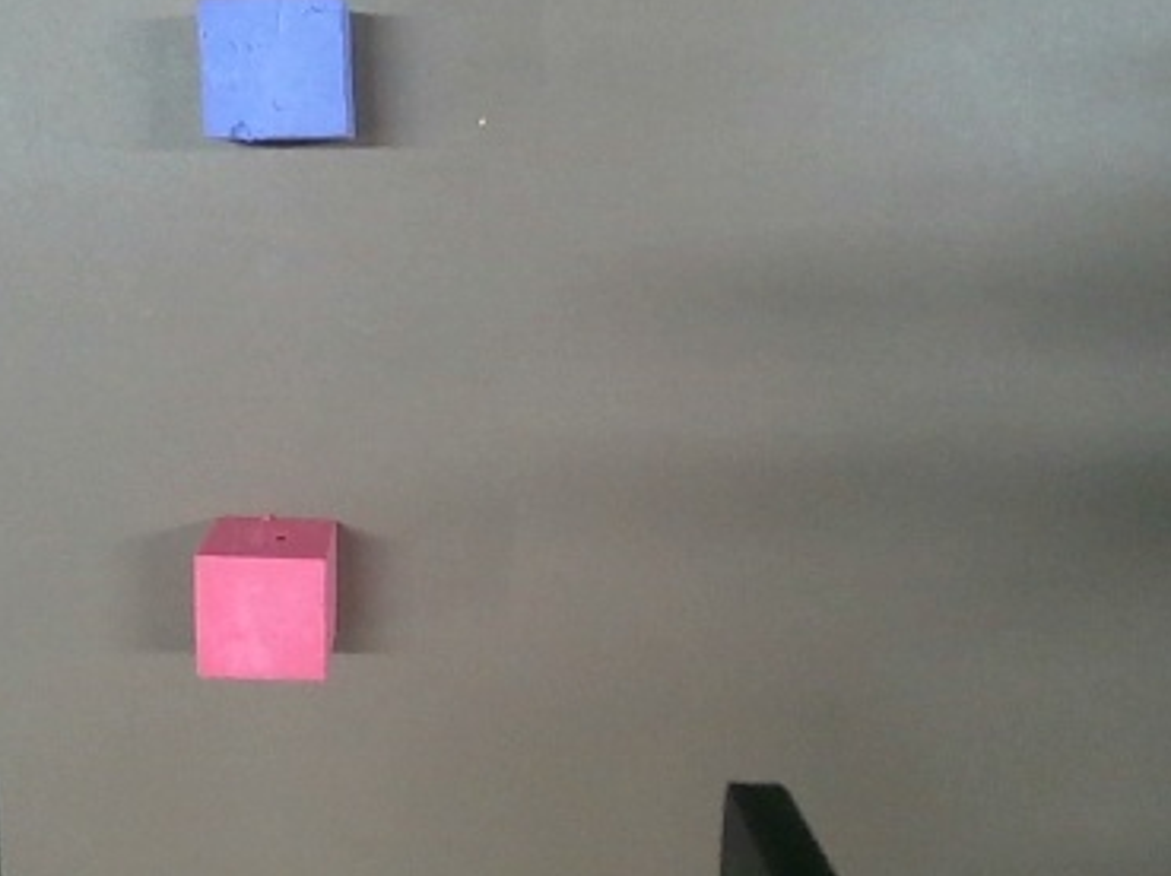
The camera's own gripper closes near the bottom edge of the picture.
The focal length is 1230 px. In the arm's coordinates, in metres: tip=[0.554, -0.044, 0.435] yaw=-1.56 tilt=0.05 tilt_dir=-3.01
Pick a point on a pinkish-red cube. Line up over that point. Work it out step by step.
Pinkish-red cube: pixel (261, 566)
Going straight down, the gripper lands at: (412, 388)
Error right in the picture ≈ -0.069 m
Error up in the picture ≈ -0.072 m
Picture right, in the arm's axes = (cos(yaw), sin(yaw)) = (cos(-1.56), sin(-1.56)) = (0.011, -1.000)
Picture up, in the arm's axes = (-sin(yaw), cos(yaw)) = (1.000, 0.011)
Move = error right × picture right + error up × picture up = -0.069 × (0.011, -1.000) + (-0.072) × (1.000, 0.011) = (-0.073, 0.068) m
Goal = tip + move = (0.554, -0.044) + (-0.073, 0.068) = (0.481, 0.024) m
Length of the move = √((-0.073)² + 0.068²) = 0.100 m
Lined up already (within 0.02 m)? 0.100 ≥ 0.02, so no
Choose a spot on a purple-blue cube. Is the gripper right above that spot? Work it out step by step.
Purple-blue cube: pixel (277, 49)
Going straight down, the gripper lands at: (412, 388)
Error right in the picture ≈ -0.052 m
Error up in the picture ≈ 0.154 m
Picture right, in the arm's axes = (cos(yaw), sin(yaw)) = (cos(-1.56), sin(-1.56)) = (0.011, -1.000)
Picture up, in the arm's axes = (-sin(yaw), cos(yaw)) = (1.000, 0.011)
Move = error right × picture right + error up × picture up = -0.052 × (0.011, -1.000) + 0.154 × (1.000, 0.011) = (0.153, 0.054) m
Goal = tip + move = (0.554, -0.044) + (0.153, 0.054) = (0.707, 0.010) m
Length of the move = √(0.153² + 0.054²) = 0.162 m
Lined up (within 0.02 m)? 0.162 ≥ 0.02, so no
